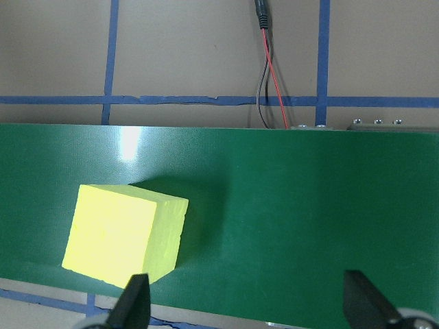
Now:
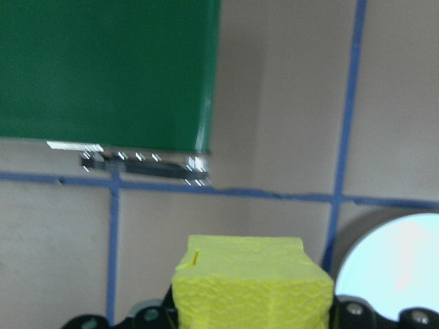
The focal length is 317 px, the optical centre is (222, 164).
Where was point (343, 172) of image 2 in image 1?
out of view
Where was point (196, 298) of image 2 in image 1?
moved
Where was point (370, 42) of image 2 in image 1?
out of view
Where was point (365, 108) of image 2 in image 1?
out of view
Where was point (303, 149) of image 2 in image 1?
out of view
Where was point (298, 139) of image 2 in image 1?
out of view
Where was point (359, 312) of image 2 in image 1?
on the gripper
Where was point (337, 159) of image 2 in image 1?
out of view
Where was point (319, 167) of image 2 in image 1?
out of view
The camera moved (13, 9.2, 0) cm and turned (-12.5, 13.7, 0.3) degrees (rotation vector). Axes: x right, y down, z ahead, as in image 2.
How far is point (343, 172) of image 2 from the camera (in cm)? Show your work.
Same point in image 1: out of view, so can't triangulate
Estimated depth ≈ 34.6 cm
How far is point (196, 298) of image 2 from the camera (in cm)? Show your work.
Same point in image 1: it moved, so can't triangulate
Estimated depth ≈ 11.5 cm
